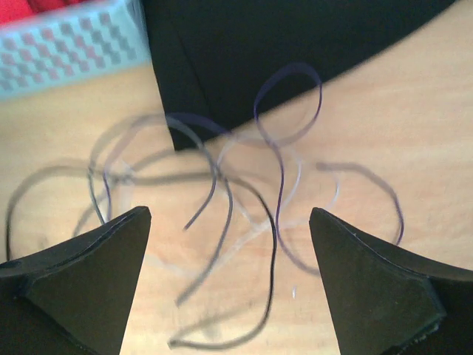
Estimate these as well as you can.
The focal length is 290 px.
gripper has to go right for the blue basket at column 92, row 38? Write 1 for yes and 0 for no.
0
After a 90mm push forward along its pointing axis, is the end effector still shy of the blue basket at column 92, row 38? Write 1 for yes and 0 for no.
1
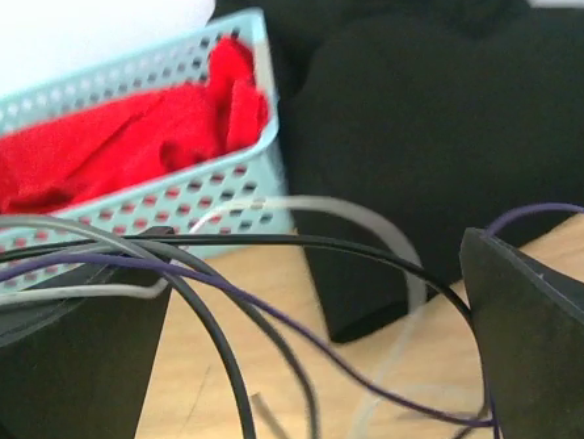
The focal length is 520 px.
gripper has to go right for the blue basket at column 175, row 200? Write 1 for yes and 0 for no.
0
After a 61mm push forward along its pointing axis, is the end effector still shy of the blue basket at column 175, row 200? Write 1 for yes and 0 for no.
1
